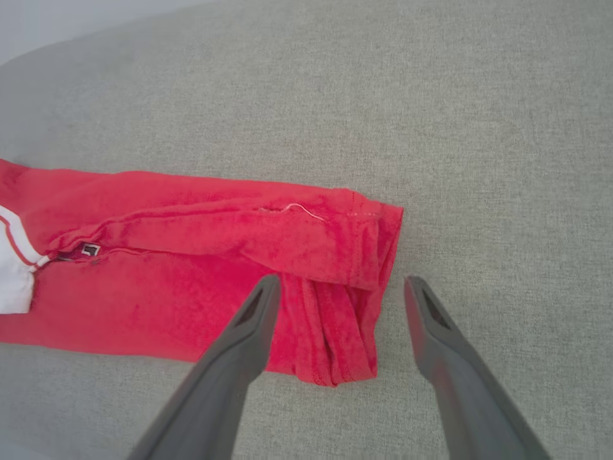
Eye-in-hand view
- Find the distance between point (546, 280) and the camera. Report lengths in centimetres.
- 17.0 centimetres
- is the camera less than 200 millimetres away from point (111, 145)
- no
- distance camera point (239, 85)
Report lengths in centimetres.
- 29.4 centimetres
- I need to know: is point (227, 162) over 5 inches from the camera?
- yes
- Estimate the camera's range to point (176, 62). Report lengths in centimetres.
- 34.3 centimetres
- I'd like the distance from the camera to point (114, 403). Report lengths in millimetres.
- 254 millimetres
